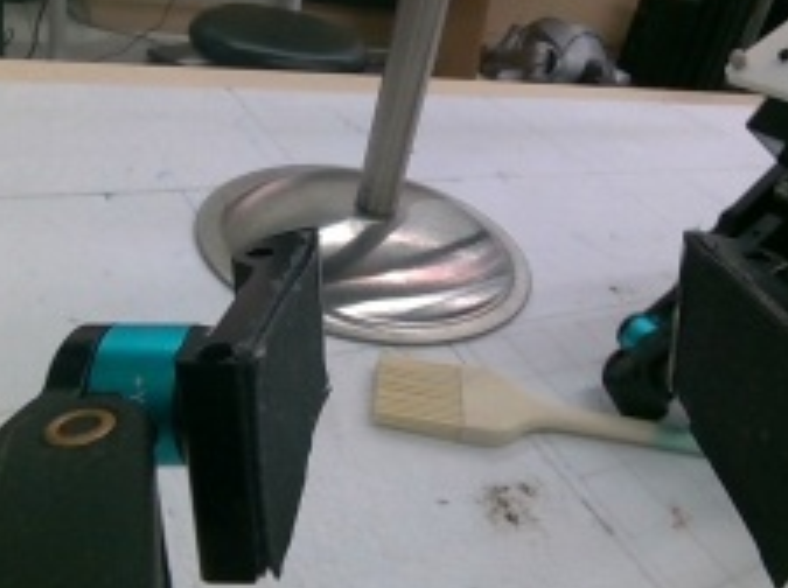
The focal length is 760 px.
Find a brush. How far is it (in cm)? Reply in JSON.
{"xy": [474, 411], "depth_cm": 26.1}
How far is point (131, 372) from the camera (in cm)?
7.6
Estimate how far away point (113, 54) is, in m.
1.954
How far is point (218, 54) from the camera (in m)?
1.260
